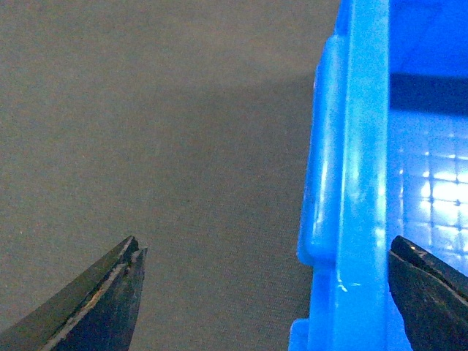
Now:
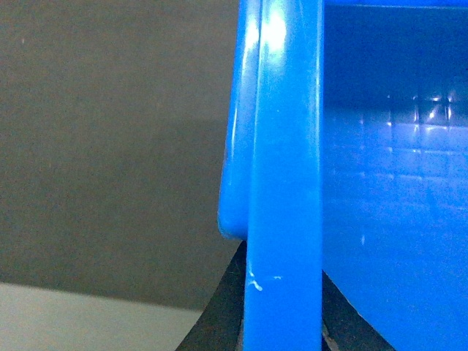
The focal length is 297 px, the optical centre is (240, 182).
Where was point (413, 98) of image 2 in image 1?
out of view
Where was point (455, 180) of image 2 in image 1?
out of view
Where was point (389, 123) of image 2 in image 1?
out of view
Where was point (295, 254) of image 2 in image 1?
moved
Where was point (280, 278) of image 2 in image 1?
moved
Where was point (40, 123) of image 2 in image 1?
out of view
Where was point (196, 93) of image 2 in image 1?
[195, 119]
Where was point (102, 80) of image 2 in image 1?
[74, 95]
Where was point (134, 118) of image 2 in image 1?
[114, 153]
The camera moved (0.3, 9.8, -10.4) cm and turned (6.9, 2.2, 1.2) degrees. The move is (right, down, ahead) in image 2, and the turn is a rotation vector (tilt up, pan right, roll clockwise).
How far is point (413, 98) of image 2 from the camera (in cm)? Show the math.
In image 1: out of view, so can't triangulate
Depth ≈ 24.1 cm
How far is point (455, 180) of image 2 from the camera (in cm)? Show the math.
In image 1: out of view, so can't triangulate
Depth ≈ 22.7 cm
